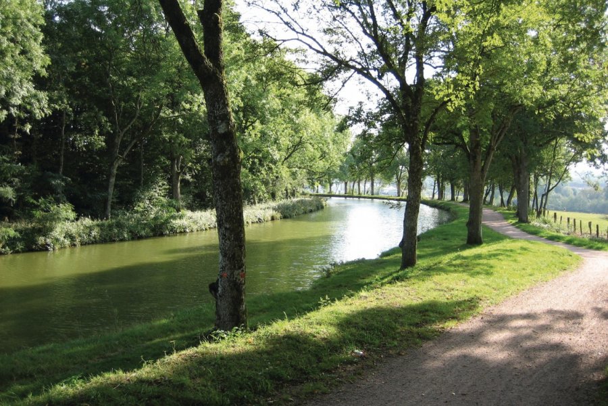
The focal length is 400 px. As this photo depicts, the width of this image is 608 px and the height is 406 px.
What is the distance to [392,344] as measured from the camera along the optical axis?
21.5 ft

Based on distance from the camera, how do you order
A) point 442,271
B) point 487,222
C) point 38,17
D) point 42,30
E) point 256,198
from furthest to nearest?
point 256,198, point 487,222, point 42,30, point 38,17, point 442,271

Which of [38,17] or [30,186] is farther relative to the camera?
[30,186]

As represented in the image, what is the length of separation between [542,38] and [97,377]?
14.5m

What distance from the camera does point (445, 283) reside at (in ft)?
34.2

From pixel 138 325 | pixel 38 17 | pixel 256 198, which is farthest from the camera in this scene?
pixel 256 198

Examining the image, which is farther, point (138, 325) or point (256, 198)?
point (256, 198)

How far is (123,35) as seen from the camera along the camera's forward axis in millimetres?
25469

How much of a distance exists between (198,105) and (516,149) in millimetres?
22405

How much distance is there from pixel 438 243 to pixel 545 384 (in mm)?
14373

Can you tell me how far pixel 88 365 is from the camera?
24.1ft

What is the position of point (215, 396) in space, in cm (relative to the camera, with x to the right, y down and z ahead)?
(-103, 225, 469)

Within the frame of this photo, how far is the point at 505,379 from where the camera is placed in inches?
209

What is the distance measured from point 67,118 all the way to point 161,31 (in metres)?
8.80

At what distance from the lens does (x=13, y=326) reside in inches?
412

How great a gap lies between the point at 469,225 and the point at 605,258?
5.00 metres

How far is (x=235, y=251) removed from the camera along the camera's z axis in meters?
6.75

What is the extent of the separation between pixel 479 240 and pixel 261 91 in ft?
71.7

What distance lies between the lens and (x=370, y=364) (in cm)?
581

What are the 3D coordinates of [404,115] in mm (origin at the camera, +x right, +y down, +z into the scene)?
(3143, -2741, 12602)

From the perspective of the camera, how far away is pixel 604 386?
506cm

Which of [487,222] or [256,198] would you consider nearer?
[487,222]

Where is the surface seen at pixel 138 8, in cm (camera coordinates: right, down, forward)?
(-287, -337, 698)
